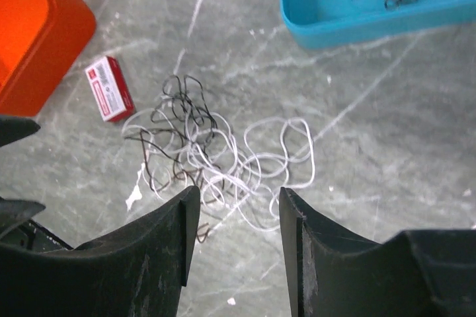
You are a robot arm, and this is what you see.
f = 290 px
<question>If someone blew on the shallow teal tray at [328, 23] from the side facing away from the middle of the photo, which way would it drift in the image, left or right?</question>
<answer>left</answer>
<question>Trimming one side off the image so that the orange tray at [18, 84] stays in, which side goes, the left or right?</question>
<answer>right</answer>
